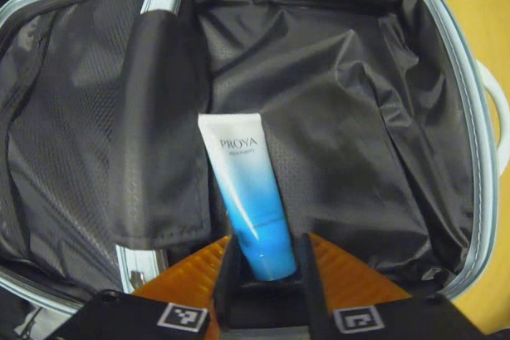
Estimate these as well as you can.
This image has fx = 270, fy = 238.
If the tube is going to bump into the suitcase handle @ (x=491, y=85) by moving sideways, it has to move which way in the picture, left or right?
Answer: right
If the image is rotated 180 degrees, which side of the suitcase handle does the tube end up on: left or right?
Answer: right
